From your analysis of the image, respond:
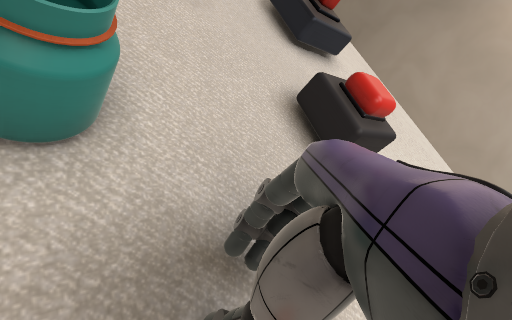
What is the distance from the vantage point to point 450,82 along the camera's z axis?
2533 mm

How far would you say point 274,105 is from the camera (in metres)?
0.378

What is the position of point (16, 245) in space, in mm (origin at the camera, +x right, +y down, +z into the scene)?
(-116, 41, 148)

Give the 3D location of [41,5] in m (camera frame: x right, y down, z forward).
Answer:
(-0.090, -0.065, 0.128)

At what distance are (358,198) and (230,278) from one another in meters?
0.147

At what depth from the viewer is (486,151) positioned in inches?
92.74

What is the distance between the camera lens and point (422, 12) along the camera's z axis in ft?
8.826

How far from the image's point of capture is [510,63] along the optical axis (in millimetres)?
2249

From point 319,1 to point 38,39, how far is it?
53.4 cm

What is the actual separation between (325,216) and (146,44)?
0.280 meters

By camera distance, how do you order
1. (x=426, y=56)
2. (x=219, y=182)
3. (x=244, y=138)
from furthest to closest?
(x=426, y=56) → (x=244, y=138) → (x=219, y=182)

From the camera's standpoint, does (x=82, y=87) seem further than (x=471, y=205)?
Yes

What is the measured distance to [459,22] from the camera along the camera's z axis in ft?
8.154

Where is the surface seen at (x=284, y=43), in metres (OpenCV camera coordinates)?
(0.050, -0.203, 0.531)

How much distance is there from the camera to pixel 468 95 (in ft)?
8.008

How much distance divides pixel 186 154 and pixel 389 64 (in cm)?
310.6

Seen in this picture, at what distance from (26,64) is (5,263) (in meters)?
0.092

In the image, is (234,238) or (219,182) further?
(219,182)

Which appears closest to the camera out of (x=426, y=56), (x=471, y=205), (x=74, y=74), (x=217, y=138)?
(x=471, y=205)

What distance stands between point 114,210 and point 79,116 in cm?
6.0

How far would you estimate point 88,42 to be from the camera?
151 mm

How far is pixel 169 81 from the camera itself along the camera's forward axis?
289 mm

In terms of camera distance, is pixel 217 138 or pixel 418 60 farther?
pixel 418 60
